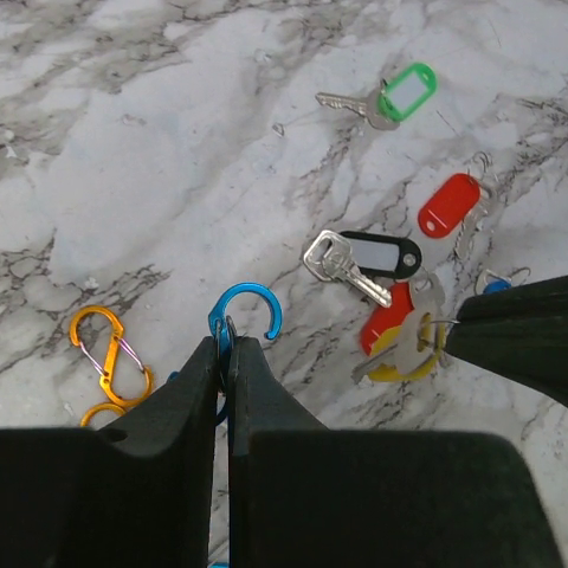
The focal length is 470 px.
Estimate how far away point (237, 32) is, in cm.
26.4
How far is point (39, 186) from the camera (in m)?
0.225
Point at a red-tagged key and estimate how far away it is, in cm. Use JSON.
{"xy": [457, 195], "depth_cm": 27.4}
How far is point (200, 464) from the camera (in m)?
0.066
